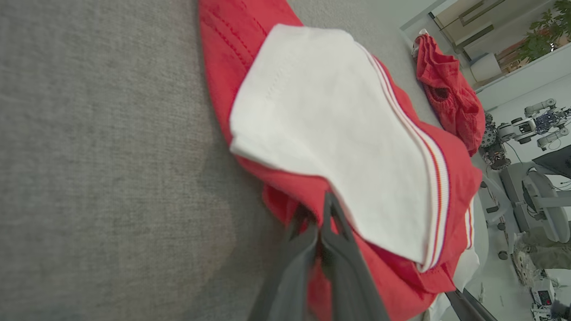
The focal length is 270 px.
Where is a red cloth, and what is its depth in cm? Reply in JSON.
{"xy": [453, 98], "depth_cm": 35.3}
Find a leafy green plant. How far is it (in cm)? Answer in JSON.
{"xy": [566, 20], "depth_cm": 305.8}
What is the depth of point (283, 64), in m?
0.119
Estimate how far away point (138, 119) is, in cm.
8.9
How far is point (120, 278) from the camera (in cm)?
7.9
